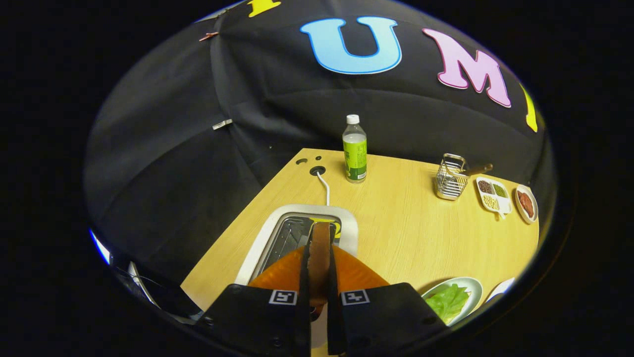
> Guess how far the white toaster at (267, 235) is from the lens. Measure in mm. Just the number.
186
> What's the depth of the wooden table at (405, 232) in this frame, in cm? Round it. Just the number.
30
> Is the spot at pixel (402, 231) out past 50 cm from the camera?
Nope
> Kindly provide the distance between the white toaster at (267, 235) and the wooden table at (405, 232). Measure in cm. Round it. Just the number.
28
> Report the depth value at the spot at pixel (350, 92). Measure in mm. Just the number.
447
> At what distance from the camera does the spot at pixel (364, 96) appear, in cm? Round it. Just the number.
44
